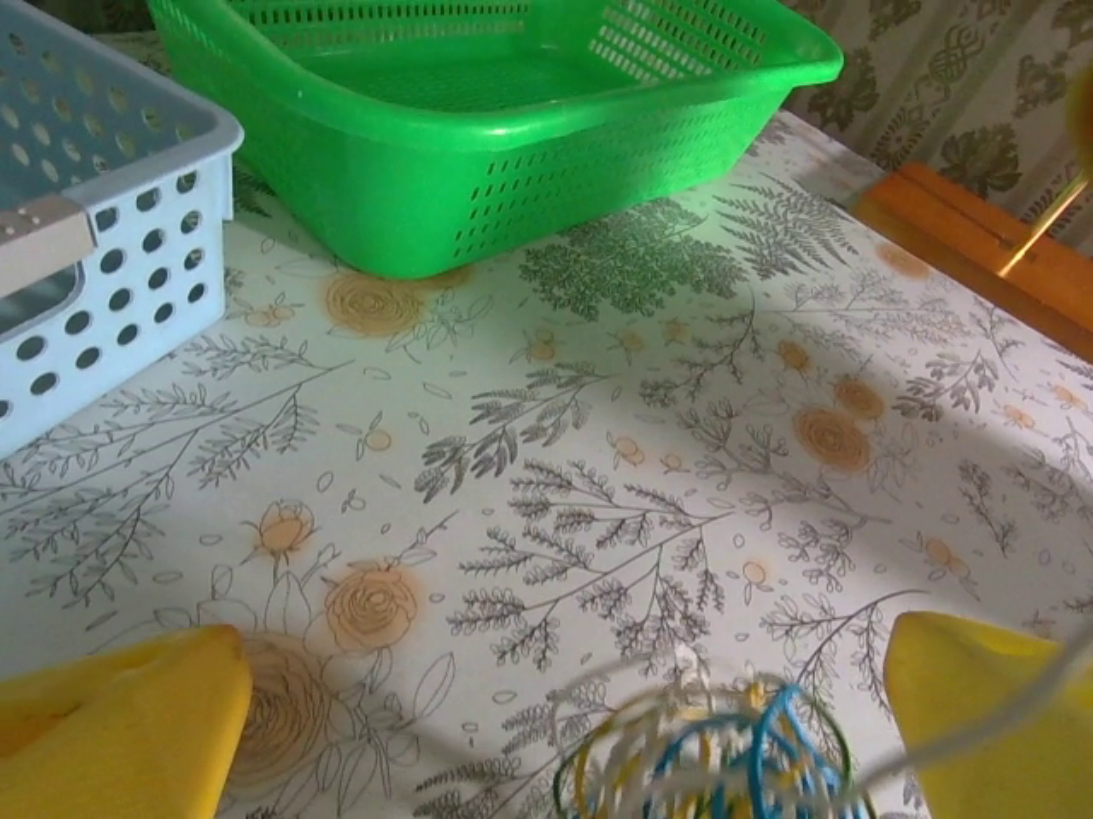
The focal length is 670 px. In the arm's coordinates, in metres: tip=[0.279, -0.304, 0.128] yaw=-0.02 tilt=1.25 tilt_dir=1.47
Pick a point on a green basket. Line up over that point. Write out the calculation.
Green basket: pixel (434, 135)
Going straight down, the gripper lands: below the picture
Offset right in the picture ≈ -0.040 m
Offset up in the picture ≈ 0.173 m
Picture right, in the arm's axes = (cos(yaw), sin(yaw)) = (cos(-0.02), sin(-0.02)) = (1.000, -0.020)
Picture up, in the arm's axes = (-sin(yaw), cos(yaw)) = (0.020, 1.000)
Move = offset right · picture right + offset up · picture up = -0.040 · (1.000, -0.020) + 0.173 · (0.020, 1.000) = (-0.037, 0.174) m
Target = tip + move = (0.279, -0.304) + (-0.037, 0.174) = (0.242, -0.130) m
Length of the move = √((-0.037)² + 0.174²) = 0.178 m
Already lined up (within 0.02 m)? 0.178 ≥ 0.02, so no
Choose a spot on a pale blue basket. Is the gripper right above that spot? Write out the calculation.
Pale blue basket: pixel (99, 132)
Going straight down, the gripper lands: below the picture
Offset right in the picture ≈ -0.161 m
Offset up in the picture ≈ 0.198 m
Picture right, in the arm's axes = (cos(yaw), sin(yaw)) = (cos(-0.02), sin(-0.02)) = (1.000, -0.020)
Picture up, in the arm's axes = (-sin(yaw), cos(yaw)) = (0.020, 1.000)
Move = offset right · picture right + offset up · picture up = -0.161 · (1.000, -0.020) + 0.198 · (0.020, 1.000) = (-0.157, 0.201) m
Target = tip + move = (0.279, -0.304) + (-0.157, 0.201) = (0.122, -0.103) m
Length of the move = √((-0.157)² + 0.201²) = 0.255 m
Lined up (within 0.02 m)? 0.255 ≥ 0.02, so no
